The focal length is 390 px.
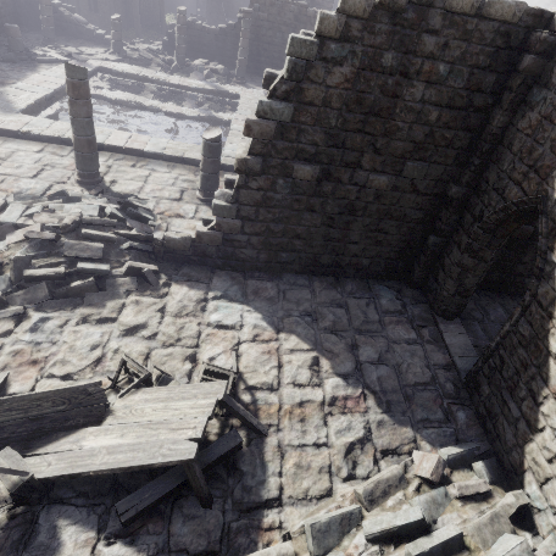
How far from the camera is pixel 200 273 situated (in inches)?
392

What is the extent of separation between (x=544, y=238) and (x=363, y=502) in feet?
17.0

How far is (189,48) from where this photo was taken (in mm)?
23859

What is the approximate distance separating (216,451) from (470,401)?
5.19m

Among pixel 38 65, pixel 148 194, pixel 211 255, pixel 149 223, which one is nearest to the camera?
pixel 211 255

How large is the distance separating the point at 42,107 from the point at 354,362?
15.3m

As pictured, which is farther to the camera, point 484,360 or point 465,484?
point 484,360

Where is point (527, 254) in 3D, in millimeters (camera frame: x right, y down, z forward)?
(6937, -663, 10123)

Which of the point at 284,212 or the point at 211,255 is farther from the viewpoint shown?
the point at 211,255

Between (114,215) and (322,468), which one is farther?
(114,215)

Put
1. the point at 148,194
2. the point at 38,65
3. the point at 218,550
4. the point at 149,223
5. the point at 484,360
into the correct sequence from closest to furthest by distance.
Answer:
the point at 218,550 < the point at 484,360 < the point at 149,223 < the point at 148,194 < the point at 38,65

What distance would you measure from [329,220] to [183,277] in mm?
3798

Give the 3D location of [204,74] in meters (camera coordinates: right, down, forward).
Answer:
(-4.14, -11.61, 21.67)

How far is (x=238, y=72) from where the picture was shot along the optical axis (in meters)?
22.4

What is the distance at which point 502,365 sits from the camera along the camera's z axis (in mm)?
7203

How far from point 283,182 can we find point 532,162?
500 centimetres

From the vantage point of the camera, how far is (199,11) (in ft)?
109

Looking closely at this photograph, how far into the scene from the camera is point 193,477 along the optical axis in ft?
19.5

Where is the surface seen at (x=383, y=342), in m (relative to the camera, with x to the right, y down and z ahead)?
(2.48, 1.45, 9.05)

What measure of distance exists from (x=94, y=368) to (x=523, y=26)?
33.0ft

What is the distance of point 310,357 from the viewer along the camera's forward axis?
8.50m

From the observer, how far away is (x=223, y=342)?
8.53 m

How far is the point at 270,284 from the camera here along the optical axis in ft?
32.9
